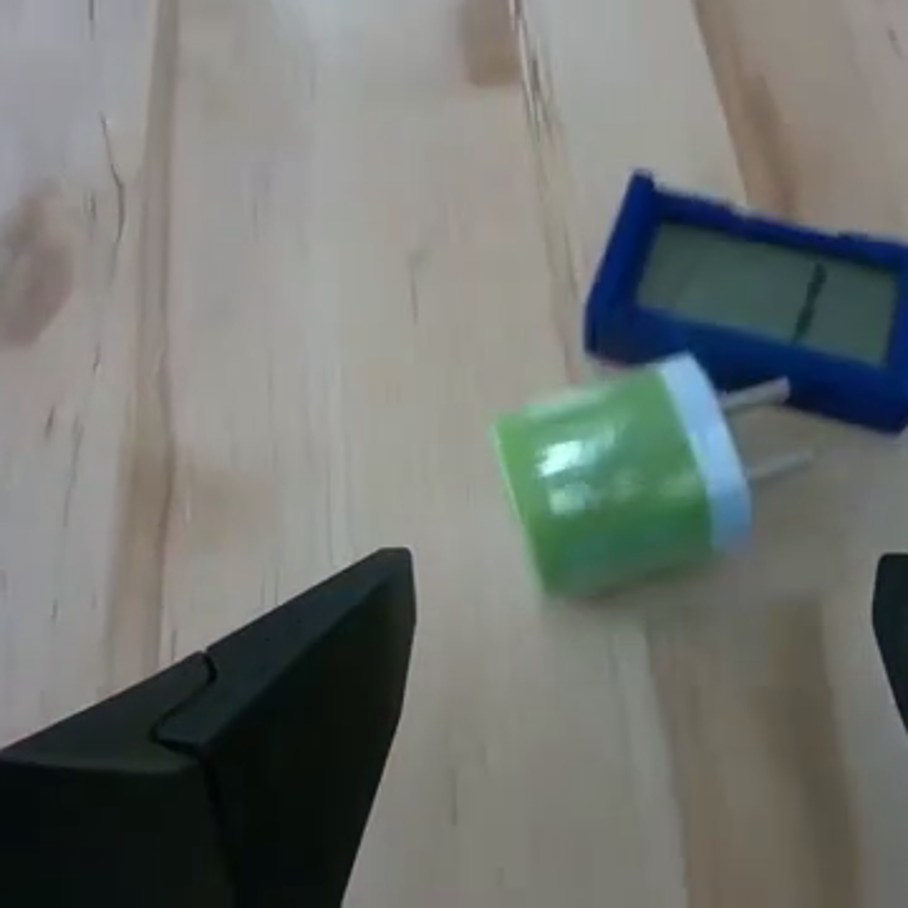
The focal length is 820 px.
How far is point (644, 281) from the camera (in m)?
0.154
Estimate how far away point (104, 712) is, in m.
0.066
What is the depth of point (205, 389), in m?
0.162
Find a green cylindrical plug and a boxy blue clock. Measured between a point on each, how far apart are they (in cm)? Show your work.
Green cylindrical plug: pixel (621, 475), depth ≈ 12.4 cm
Boxy blue clock: pixel (768, 293), depth ≈ 15.2 cm
Gap across the image ≈ 4.4 cm
Depth gap = 15.2 - 12.4 = 2.8 cm
Total distance = √(gap across the image² + depth gap²) = √(4.4² + 2.8²) = 5.2 cm
